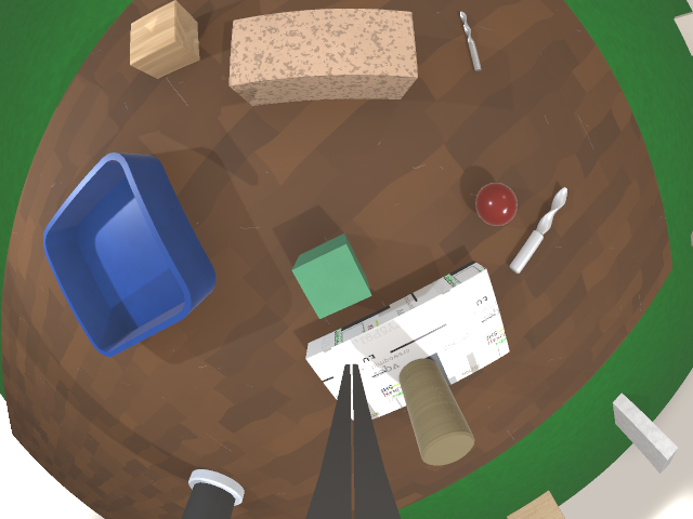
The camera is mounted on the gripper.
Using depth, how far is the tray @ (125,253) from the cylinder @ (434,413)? Approximately 30.2 cm
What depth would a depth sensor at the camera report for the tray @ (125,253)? Approximately 22.2 cm
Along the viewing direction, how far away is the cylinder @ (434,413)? Approximately 16.6 cm
